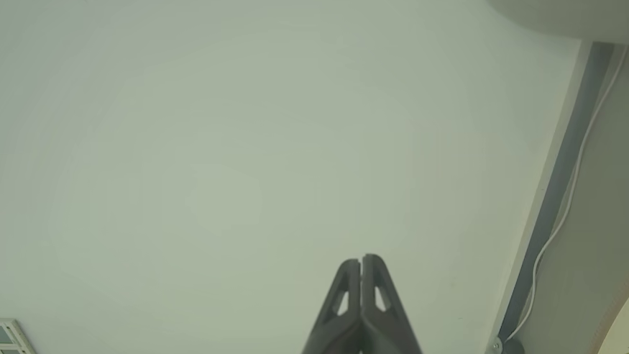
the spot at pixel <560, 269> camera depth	28 inches
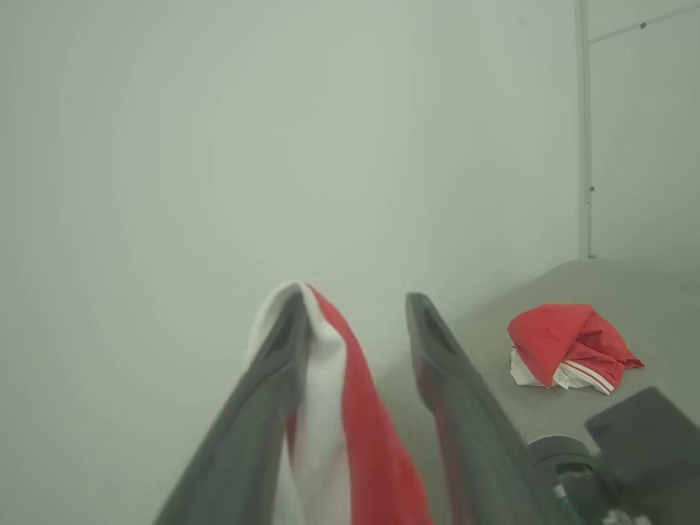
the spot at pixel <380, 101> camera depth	33 inches
